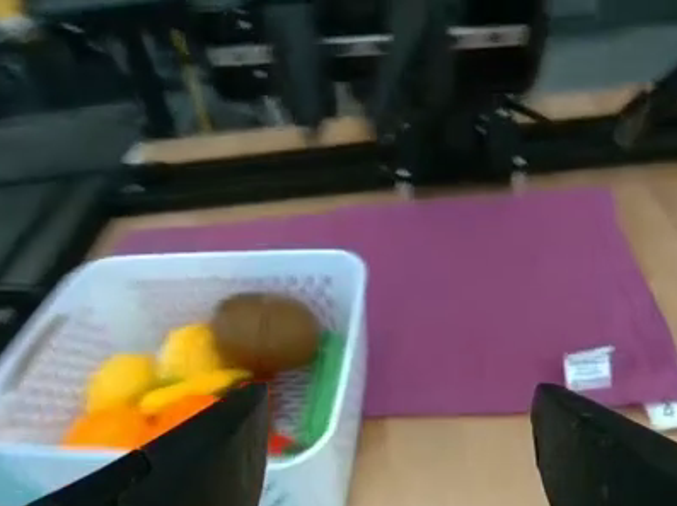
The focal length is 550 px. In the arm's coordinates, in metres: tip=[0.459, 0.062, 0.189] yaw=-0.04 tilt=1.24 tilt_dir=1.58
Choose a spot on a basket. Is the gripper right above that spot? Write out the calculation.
Basket: at (128, 297)
Going straight down, the gripper lands: below the picture
Gap right in the picture ≈ -0.185 m
Gap up in the picture ≈ 0.224 m
Picture right, in the arm's axes = (cos(yaw), sin(yaw)) = (cos(-0.04), sin(-0.04)) = (0.999, -0.040)
Picture up, in the arm's axes = (-sin(yaw), cos(yaw)) = (0.040, 0.999)
Move = gap right * picture right + gap up * picture up = -0.185 * (0.999, -0.040) + 0.224 * (0.040, 0.999) = (-0.176, 0.231) m
Target = tip + move = (0.459, 0.062) + (-0.176, 0.231) = (0.283, 0.293) m
Length of the move = sqrt((-0.176)^2 + 0.231^2) = 0.290 m
Lined up (within 0.02 m)? 0.290 >= 0.02, so no
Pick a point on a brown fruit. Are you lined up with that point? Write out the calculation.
Brown fruit: at (265, 324)
Going straight down, the gripper lands: below the picture
Gap right in the picture ≈ -0.081 m
Gap up in the picture ≈ 0.170 m
Picture right, in the arm's axes = (cos(yaw), sin(yaw)) = (cos(-0.04), sin(-0.04)) = (0.999, -0.040)
Picture up, in the arm's axes = (-sin(yaw), cos(yaw)) = (0.040, 0.999)
Move = gap right * picture right + gap up * picture up = -0.081 * (0.999, -0.040) + 0.170 * (0.040, 0.999) = (-0.074, 0.173) m
Target = tip + move = (0.459, 0.062) + (-0.074, 0.173) = (0.385, 0.235) m
Length of the move = sqrt((-0.074)^2 + 0.173^2) = 0.188 m
Lined up (within 0.02 m)? 0.188 >= 0.02, so no
